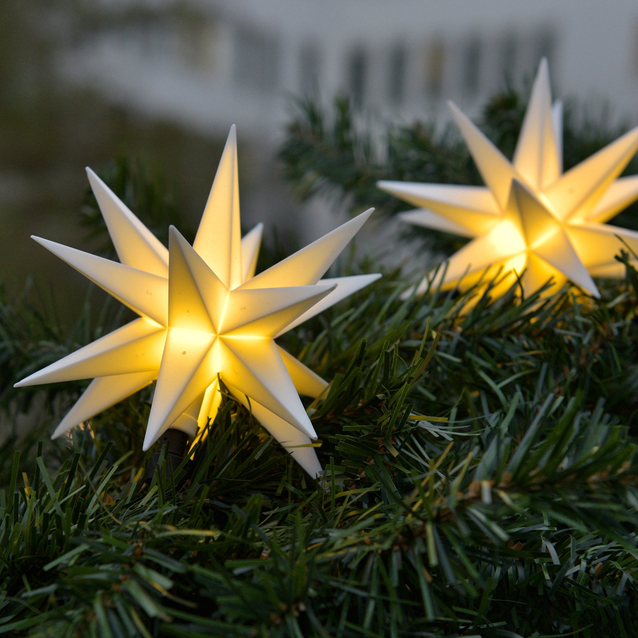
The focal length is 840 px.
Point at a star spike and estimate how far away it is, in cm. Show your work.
Position in the image: (223, 220)
Edge pixels: (221, 280), (233, 124)
Apparent size = √((233 - 221)² + (280 - 124)²) = 156 px
Physical size ≈ 4.9 cm
Distance = focal length × physical size / apparent size = 840 × 4.9 / 156 = 26.4 cm
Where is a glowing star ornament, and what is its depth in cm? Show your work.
Position in the image: (204, 320)
Edge pixels: (15, 384), (378, 277)
Apparent size = √((378 - 15)² + (384 - 277)²) = 378 px
Physical size ≈ 11.2 cm
Distance = focal length × physical size / apparent size = 840 × 11.2 / 378 = 24.9 cm
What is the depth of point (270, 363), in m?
0.243
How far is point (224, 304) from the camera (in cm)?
24.8
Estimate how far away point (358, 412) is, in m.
0.250
